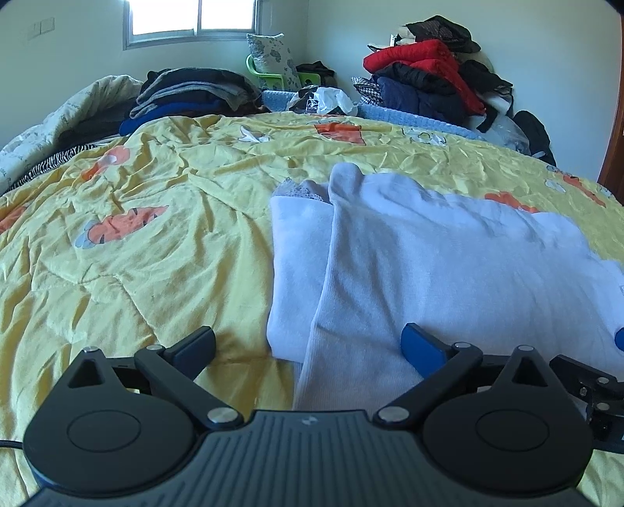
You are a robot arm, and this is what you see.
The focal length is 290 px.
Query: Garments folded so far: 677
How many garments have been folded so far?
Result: 677 garments
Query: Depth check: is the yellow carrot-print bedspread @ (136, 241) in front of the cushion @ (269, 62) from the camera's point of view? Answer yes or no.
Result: yes
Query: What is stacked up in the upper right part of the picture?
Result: It is a pile of clothes, including red and black items.
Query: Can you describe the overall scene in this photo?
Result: The photo shows a room with pale walls, where a folded white garment lies on a yellow printed bedcover in front of a black robotic gripper. Piles of clothes and fabric are stacked in the background, and a bright window is at the upper left.
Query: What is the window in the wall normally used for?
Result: Letting in light and air
